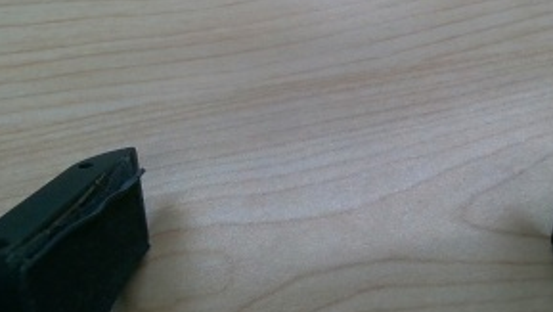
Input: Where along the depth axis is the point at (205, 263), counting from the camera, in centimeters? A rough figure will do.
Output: 10 centimeters
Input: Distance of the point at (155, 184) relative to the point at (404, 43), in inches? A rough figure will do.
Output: 3 inches
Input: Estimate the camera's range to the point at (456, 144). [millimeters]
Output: 106 millimeters
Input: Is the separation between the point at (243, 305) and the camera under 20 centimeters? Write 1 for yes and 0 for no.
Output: 1
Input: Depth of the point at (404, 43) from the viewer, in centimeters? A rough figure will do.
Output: 12 centimeters
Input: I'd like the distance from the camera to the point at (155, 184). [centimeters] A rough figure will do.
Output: 11 centimeters
